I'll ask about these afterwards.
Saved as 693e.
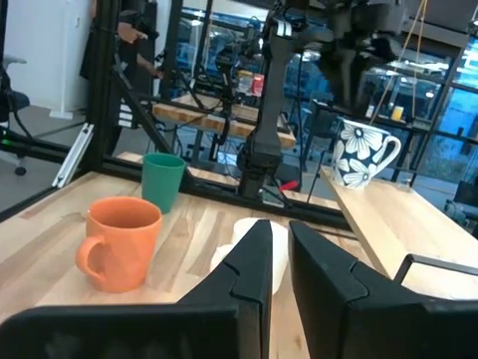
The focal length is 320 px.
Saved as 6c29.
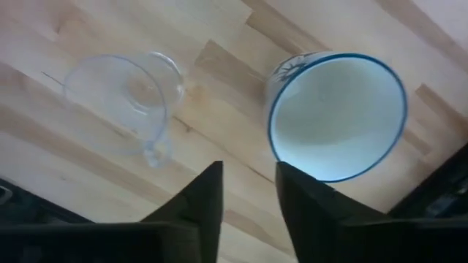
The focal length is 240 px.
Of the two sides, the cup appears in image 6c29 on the left.
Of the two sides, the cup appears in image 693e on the right.
